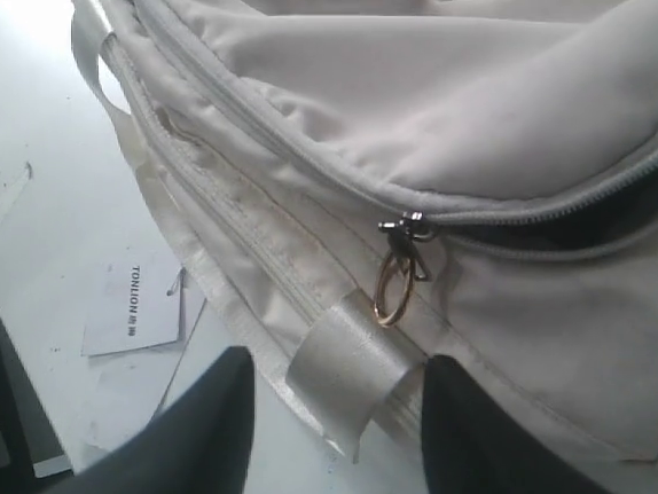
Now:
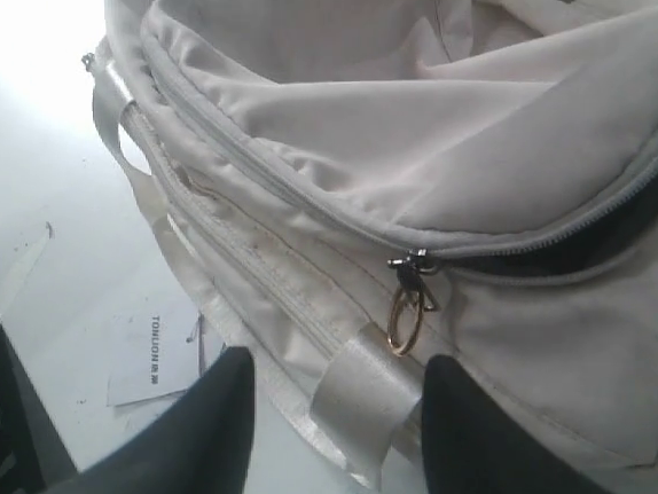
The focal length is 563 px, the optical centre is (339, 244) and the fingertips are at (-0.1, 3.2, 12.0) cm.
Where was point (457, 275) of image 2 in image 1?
[454, 243]
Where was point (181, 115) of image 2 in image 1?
[162, 48]
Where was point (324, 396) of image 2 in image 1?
[303, 363]
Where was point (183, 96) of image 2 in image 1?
[164, 27]
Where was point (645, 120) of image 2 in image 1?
out of view
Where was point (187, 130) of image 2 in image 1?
[167, 65]
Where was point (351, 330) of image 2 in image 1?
[335, 296]
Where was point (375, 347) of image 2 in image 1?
[360, 315]
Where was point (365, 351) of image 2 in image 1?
[348, 319]
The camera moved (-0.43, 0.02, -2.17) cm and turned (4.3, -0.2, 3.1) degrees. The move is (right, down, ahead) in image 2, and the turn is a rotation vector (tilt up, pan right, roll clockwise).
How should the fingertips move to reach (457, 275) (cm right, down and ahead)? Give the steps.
Match in image 1: (454, 243)
Lens distortion: small
Without the rotation = (454, 243) rotated by (-4.3, 0.2, -3.1) degrees = (457, 279)
Parallax in y = 279 - 275 = 4 px, too small to triangulate
Depth by eye ≈ 20.8 cm
Right of the camera = (x - centre x) × depth / focal length = (457 - 339) × 20.8 / 563 = 4.4 cm
Down from the camera = (y - centre y) × depth / focal length = (275 - 244) × 20.8 / 563 = 1.1 cm
From the fingertips = (right, down, depth) - fingertips = (4.4, 1.1, 20.8) - (-0.1, 3.2, 12.0) = (4.5, -2.1, 8.8) cm
If I closed now, would that point be between the fingertips? no
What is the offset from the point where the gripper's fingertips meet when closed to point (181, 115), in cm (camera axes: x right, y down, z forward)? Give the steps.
Match in image 1: (162, 48)
Lens distortion: small
Without the rotation = (162, 48) rotated by (-4.3, 0.2, -3.1) degrees = (159, 104)
Parallax in x = 159 - 181 = -22 px
Pixels from centre = 159 - 339 = -180 px
Depth = (focal length × move right - pixels from centre × move ahead) / parallax = (563 × (-0.43) - (-180) × (-2.17)) / (-22) = (-242.09 - 390.6) / (-22) = -632.69 / (-22) = 28.8 cm
Right of the camera = (x - centre x) × depth / focal length = (181 - 339) × 28.8 / 563 = -8.1 cm
Down from the camera = (y - centre y) × depth / focal length = (115 - 244) × 28.8 / 563 = -6.6 cm
From the fingertips = (right, down, depth) - fingertips = (-8.1, -6.6, 28.8) - (-0.1, 3.2, 12.0) = (-8.0, -9.8, 16.8) cm
If I closed now, would that point be between the fingertips? no
